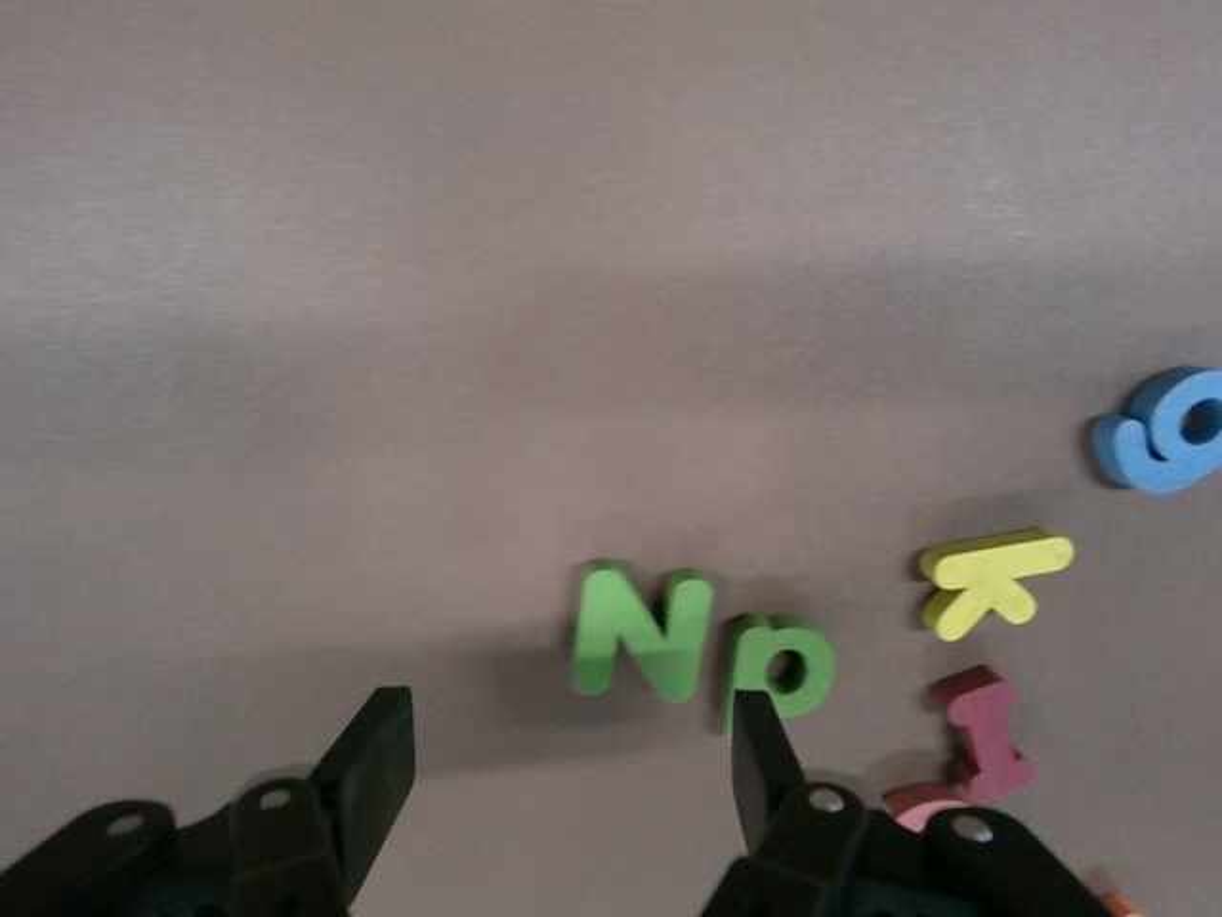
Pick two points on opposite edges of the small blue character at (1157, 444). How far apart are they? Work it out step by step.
Actual size ~ 2.7 cm
Endpoints: (1157, 375), (1157, 491)
Size in pixels = 491 - 375 = 116 px
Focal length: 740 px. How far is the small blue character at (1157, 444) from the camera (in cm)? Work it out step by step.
Distance from the camera = focal length * actual size / size in pixels = 740 * 2.7 / 116 = 17.2 cm
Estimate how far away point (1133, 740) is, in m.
0.196
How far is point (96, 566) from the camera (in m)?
0.169
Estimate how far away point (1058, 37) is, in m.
0.156
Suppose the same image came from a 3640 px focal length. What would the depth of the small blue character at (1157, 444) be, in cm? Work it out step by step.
Distance from the camera = focal length * actual size / size in pixels = 3640 * 2.7 / 116 = 84.7 cm
